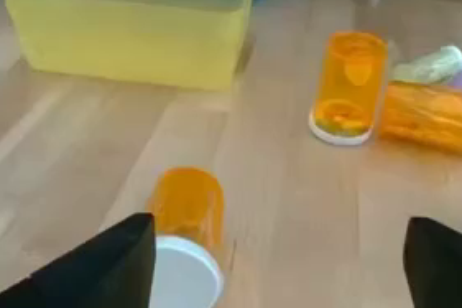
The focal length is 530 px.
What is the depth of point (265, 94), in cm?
44.8
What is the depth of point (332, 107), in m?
0.389
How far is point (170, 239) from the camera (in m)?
0.236
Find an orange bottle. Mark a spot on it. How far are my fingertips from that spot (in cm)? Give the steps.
Where the fingertips would meet: at (283, 242), depth ≈ 11.0 cm
Orange bottle: at (355, 55), depth ≈ 36.3 cm
Ahead = object depth − fingertip depth = 36.3 − 11.0 = 25.3 cm
Right of the fingertips ≈ 7.3 cm
Down from the fingertips ≈ -8.3 cm
Distance = √(ahead² + right² + down²) = √(25.3² + 7.3² + (-8.3)²) = 27.6 cm
